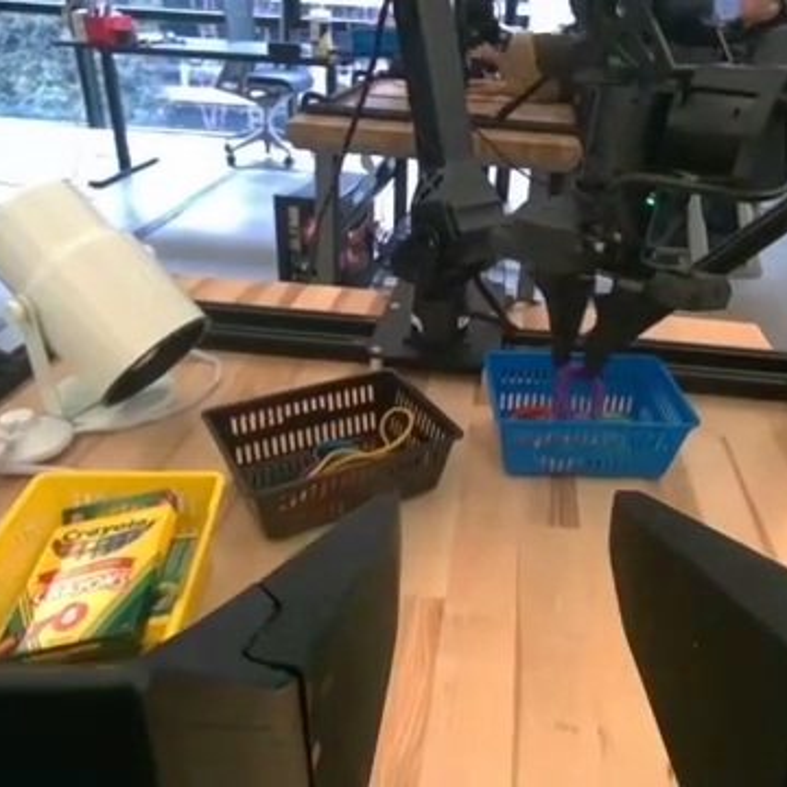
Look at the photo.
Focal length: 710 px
Along where the gripper points, the separation between its tips and the yellow Crayola crayon box at 79,619 is 193 mm.
Lining the jaws up with the yellow Crayola crayon box at 79,619 requires a translation of 194 mm to the left and 165 mm down.
